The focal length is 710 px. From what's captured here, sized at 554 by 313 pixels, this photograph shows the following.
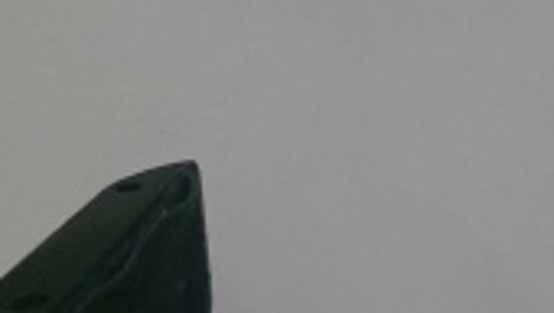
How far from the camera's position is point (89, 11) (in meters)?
0.256

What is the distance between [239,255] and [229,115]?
5.3 centimetres

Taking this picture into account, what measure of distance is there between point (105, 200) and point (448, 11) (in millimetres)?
220

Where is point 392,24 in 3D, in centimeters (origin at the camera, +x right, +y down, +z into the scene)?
(4.5, -5.1, 27.0)

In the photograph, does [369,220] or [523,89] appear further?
[523,89]

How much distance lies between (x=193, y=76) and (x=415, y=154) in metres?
0.075

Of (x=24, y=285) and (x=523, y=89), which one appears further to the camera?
(x=523, y=89)

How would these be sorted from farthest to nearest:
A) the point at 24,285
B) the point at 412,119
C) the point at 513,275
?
the point at 412,119, the point at 513,275, the point at 24,285

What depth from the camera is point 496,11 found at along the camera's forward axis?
0.936ft

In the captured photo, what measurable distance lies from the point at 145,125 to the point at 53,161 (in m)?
0.027

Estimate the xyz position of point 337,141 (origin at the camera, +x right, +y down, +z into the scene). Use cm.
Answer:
(1.9, -0.5, 22.0)

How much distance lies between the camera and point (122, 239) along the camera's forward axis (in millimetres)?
79

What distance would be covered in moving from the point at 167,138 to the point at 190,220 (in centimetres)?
12.3

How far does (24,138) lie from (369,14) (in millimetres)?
131

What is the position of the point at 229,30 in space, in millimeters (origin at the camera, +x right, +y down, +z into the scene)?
(-15, -44, 256)

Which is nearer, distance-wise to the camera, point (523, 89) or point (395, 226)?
point (395, 226)

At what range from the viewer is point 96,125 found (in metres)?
0.216

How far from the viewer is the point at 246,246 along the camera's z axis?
7.43 inches

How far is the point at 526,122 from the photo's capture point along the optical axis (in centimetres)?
23.5

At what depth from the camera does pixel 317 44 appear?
25.5cm

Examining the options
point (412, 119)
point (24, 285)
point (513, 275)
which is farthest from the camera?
point (412, 119)

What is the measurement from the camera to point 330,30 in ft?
0.862

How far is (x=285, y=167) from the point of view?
0.687 ft
